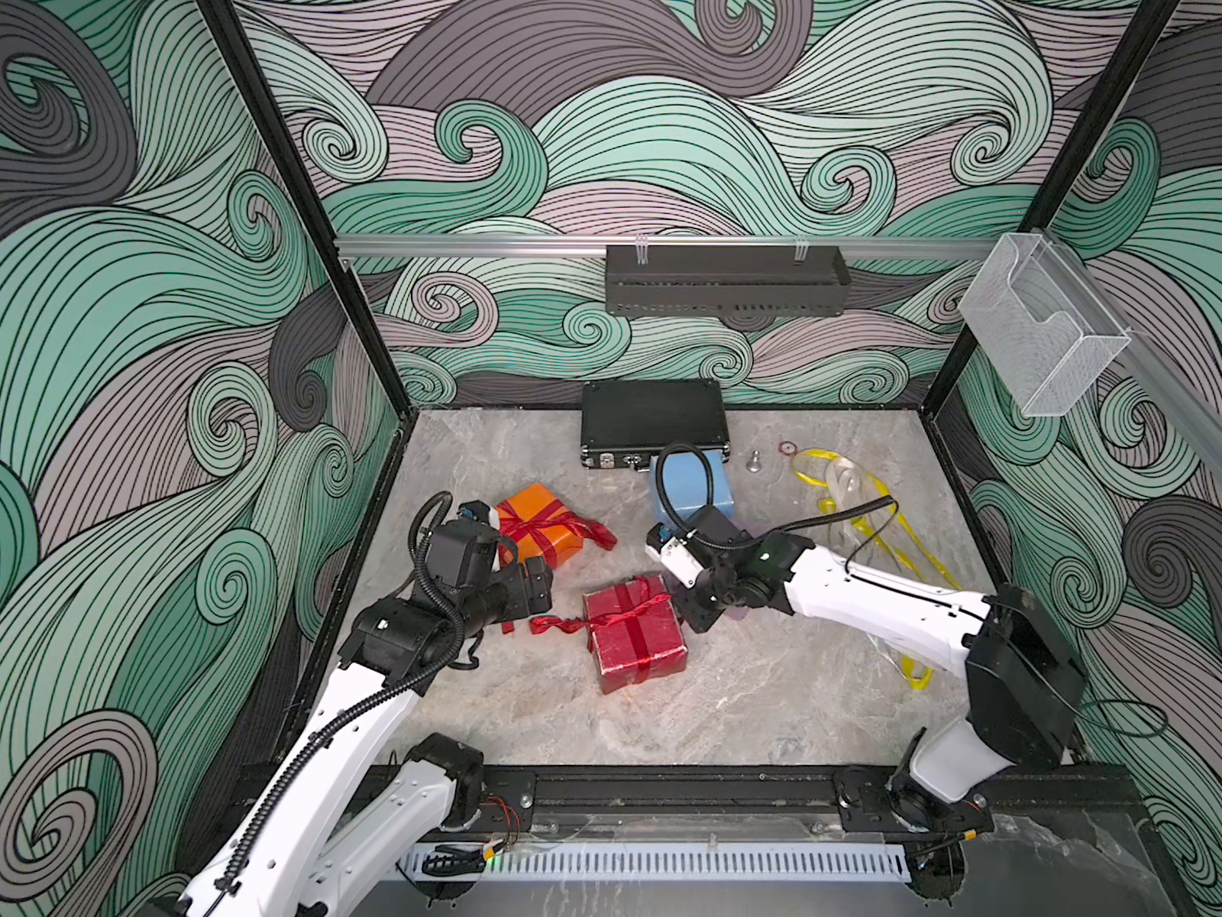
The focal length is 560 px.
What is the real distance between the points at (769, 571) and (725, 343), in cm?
68.8
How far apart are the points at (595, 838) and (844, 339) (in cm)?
98.1
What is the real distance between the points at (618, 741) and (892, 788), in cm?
36.3
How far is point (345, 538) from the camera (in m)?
1.051
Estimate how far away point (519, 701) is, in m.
0.839
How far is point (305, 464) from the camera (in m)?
0.928
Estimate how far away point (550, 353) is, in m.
1.191
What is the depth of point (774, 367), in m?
1.208
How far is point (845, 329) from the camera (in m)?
1.130
